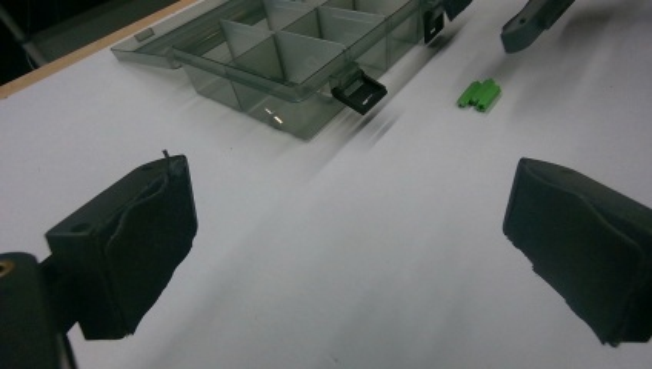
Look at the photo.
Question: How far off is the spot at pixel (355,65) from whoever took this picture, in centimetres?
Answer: around 21.0 cm

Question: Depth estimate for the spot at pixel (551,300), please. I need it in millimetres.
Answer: around 133 mm

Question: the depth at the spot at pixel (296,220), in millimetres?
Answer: around 177 mm

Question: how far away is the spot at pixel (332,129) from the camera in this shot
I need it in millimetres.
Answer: around 222 mm

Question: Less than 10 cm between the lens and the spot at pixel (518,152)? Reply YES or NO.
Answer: NO

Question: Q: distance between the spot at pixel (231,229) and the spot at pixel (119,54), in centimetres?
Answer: around 27.0 cm

